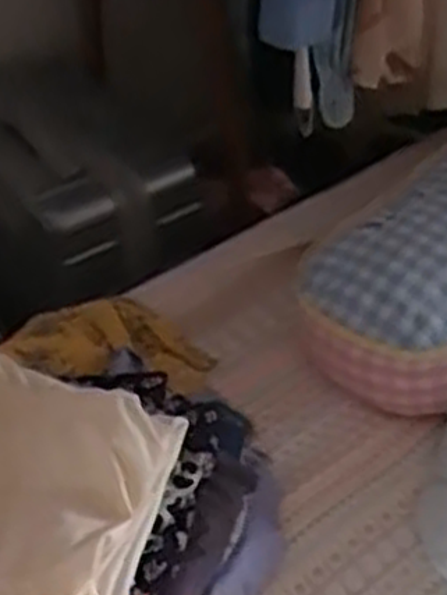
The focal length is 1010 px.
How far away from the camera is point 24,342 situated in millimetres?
1093

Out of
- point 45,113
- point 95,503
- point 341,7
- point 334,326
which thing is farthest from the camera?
point 45,113

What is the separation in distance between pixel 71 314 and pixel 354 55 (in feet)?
1.470

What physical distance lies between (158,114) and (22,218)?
0.282 m

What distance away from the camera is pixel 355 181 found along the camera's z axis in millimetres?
1277

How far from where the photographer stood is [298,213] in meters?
1.275

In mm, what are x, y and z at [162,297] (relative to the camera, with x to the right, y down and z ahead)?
(-70, 1, 1194)

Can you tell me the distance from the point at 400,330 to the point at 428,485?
0.530ft

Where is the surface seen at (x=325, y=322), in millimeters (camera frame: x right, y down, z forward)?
(106, 26, 1050)

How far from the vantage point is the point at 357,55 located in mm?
1215

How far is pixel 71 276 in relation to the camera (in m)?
1.289

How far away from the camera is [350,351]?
1.048 m

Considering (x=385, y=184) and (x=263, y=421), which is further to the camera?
(x=385, y=184)

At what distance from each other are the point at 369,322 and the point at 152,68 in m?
0.651

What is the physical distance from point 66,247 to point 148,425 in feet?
1.520

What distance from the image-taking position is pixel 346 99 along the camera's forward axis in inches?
49.93

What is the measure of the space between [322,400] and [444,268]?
0.194m

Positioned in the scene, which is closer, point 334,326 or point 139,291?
point 334,326

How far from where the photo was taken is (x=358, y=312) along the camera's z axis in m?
1.032

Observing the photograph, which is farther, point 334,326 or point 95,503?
point 334,326

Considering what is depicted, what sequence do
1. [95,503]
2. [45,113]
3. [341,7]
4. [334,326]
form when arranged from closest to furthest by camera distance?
[95,503]
[334,326]
[341,7]
[45,113]

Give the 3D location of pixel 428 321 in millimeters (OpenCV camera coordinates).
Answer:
(205, 23, 1001)

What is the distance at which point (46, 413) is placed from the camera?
0.847 metres
